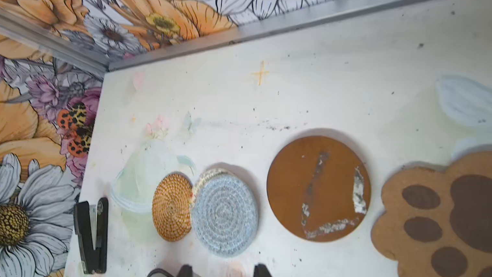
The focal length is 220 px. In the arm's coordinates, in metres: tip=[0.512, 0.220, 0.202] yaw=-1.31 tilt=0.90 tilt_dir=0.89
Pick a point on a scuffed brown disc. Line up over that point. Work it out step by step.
Scuffed brown disc: pixel (317, 177)
Going straight down, the gripper lands at: (318, 232)
Offset right in the picture ≈ 0.005 m
Offset up in the picture ≈ 0.054 m
Picture right, in the arm's axes = (cos(yaw), sin(yaw)) = (cos(-1.31), sin(-1.31)) = (0.258, -0.966)
Picture up, in the arm's axes = (-sin(yaw), cos(yaw)) = (0.966, 0.258)
Move = offset right × picture right + offset up × picture up = 0.005 × (0.258, -0.966) + 0.054 × (0.966, 0.258) = (0.053, 0.009) m
Target = tip + move = (0.512, 0.220) + (0.053, 0.009) = (0.565, 0.229) m
Distance to move = √(0.053² + 0.009²) = 0.054 m
Lined up before moving (within 0.02 m)? 0.054 ≥ 0.02, so no
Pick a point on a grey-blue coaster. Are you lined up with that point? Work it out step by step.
Grey-blue coaster: pixel (225, 210)
Going straight down, the gripper lands at: (318, 232)
Offset right in the picture ≈ -0.121 m
Offset up in the picture ≈ 0.021 m
Picture right, in the arm's axes = (cos(yaw), sin(yaw)) = (cos(-1.31), sin(-1.31)) = (0.258, -0.966)
Picture up, in the arm's axes = (-sin(yaw), cos(yaw)) = (0.966, 0.258)
Move = offset right × picture right + offset up × picture up = -0.121 × (0.258, -0.966) + 0.021 × (0.966, 0.258) = (-0.011, 0.122) m
Target = tip + move = (0.512, 0.220) + (-0.011, 0.122) = (0.501, 0.342) m
Distance to move = √((-0.011)² + 0.122²) = 0.122 m
Lined up (within 0.02 m)? 0.122 ≥ 0.02, so no
